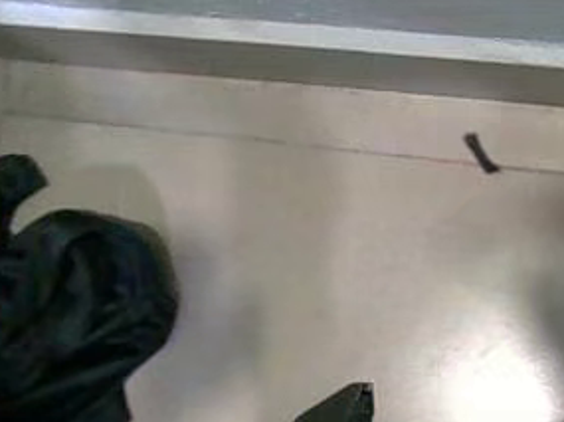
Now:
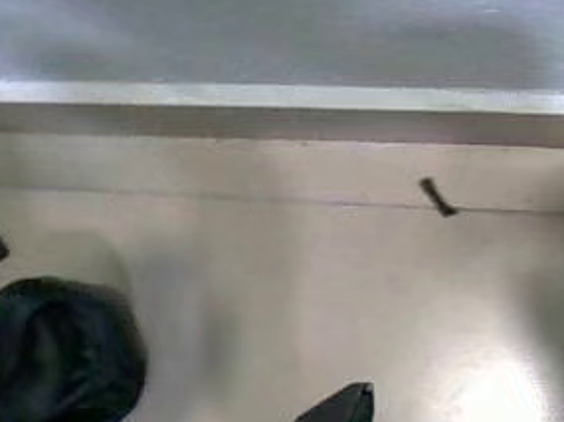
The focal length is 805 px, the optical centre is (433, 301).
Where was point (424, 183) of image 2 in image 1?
[469, 138]
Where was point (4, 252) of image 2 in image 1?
[43, 182]
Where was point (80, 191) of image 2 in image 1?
[121, 126]
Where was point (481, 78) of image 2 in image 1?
[541, 28]
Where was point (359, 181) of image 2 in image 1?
[402, 132]
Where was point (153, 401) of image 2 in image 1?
[183, 339]
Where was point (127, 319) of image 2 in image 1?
[162, 257]
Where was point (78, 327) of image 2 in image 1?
[113, 262]
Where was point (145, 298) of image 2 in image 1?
[180, 237]
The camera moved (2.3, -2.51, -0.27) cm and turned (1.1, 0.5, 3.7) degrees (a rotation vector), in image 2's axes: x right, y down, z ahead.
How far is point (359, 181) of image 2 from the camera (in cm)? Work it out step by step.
Match in image 1: (402, 132)
Lens distortion: small
With the camera's turn undone = (402, 132) rotated by (-1.1, -0.5, -3.7) degrees = (385, 151)
Parallax in y = 151 - 181 = -30 px
Pixels from centre = 151 - 301 = -150 px
Depth = (focal length × move down - pixels from centre × move ahead) / parallax = (805 × (-2.51) - (-150) × (-0.27)) / (-30) = (-2020.55 - 40.5) / (-30) = -2061.05 / (-30) = 68.7 cm
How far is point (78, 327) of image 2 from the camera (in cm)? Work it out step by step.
Match in image 1: (113, 262)
Lens distortion: small
With the camera's turn undone = (113, 262) rotated by (-1.1, -0.5, -3.7) degrees = (104, 298)
Parallax in y = 298 - 327 = -29 px
Pixels from centre = 298 - 301 = -3 px
Depth = (focal length × move down - pixels from centre × move ahead) / parallax = (805 × (-2.51) - (-3) × (-0.27)) / (-29) = (-2020.55 - 0.81) / (-29) = -2021.36 / (-29) = 69.7 cm
